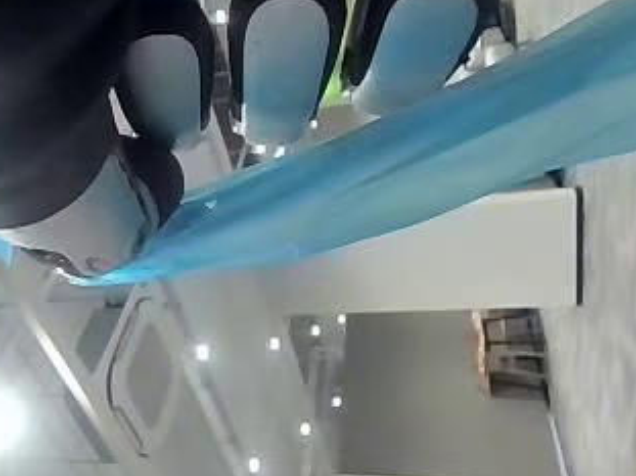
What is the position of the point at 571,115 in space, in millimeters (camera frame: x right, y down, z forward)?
(44, -22, 121)

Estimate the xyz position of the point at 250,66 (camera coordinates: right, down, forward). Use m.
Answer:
(-0.012, -0.032, 0.112)

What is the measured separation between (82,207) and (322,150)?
0.148 feet

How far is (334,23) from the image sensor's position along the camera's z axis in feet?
0.356

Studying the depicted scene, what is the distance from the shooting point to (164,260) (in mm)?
121

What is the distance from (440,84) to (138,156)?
63mm

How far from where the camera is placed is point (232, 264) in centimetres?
14.7

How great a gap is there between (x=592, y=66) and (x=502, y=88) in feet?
0.051

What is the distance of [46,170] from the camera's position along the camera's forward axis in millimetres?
70

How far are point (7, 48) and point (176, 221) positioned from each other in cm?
6.4

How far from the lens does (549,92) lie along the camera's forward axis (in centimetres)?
11.8

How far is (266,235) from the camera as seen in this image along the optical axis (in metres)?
0.120

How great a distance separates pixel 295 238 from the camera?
0.414ft

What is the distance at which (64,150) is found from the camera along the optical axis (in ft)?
0.221

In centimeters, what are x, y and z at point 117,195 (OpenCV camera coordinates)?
(-3.0, -0.6, 9.0)

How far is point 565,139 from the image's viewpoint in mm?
123
